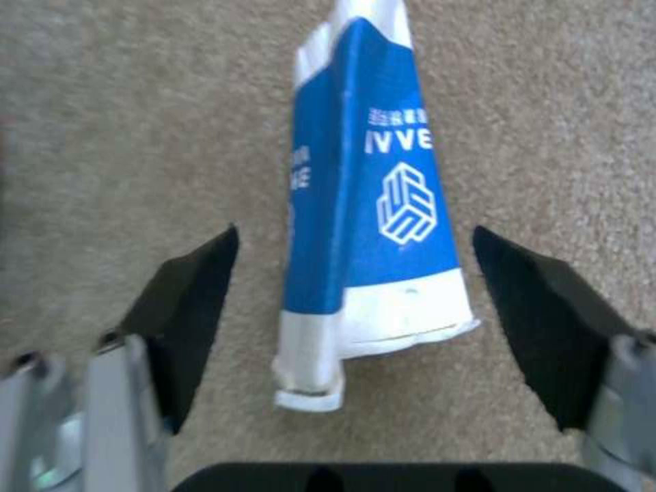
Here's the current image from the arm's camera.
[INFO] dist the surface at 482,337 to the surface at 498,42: 4.7 inches.
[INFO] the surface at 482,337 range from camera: 6.8 inches.
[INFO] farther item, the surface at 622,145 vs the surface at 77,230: The surface at 77,230.
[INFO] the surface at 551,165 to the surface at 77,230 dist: 10.8 inches.
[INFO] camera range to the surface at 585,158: 6.6 inches.
